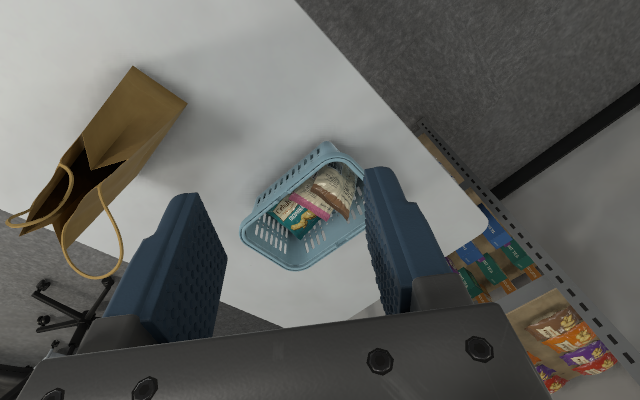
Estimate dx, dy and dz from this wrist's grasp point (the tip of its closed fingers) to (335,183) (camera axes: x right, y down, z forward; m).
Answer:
(0.042, -0.039, 0.489)

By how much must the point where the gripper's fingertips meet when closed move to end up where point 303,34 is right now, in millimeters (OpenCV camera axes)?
(-15, -283, 409)

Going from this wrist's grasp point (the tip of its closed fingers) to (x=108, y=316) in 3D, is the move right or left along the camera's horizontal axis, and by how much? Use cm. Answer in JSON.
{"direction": "left", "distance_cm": 4.0}

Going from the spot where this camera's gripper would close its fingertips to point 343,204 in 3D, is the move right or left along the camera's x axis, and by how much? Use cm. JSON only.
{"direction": "right", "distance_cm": 5.8}

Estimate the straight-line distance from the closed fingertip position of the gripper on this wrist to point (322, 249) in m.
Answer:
0.581

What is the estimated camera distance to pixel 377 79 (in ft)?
4.465

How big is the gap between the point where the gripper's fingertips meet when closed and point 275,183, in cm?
57.0

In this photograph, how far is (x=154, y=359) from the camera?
0.064m

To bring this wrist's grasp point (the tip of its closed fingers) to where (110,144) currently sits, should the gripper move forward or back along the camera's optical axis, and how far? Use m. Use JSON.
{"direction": "forward", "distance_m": 0.296}

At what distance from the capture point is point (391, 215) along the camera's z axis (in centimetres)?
9.6

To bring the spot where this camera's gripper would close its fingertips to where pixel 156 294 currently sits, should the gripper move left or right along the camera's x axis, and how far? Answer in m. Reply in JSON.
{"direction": "left", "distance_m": 0.031}

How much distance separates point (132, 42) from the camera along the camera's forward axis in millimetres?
516

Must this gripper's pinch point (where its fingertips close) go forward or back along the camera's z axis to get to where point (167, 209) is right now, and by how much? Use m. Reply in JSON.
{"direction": "back", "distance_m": 0.018}

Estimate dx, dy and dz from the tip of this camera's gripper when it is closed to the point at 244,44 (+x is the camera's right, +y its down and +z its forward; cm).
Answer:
(-11.3, -26.5, 40.7)

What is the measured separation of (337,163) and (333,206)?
0.282 feet

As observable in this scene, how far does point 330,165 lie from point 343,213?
0.321 ft

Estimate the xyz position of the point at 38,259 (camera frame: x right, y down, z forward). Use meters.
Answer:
(-1.495, 0.316, 1.720)

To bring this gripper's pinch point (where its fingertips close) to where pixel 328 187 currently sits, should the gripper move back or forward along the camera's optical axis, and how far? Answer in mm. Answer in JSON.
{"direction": "forward", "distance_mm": 484}

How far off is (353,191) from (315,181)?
0.298 feet

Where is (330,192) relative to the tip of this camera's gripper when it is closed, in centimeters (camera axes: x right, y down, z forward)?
(3.2, -2.1, 48.5)
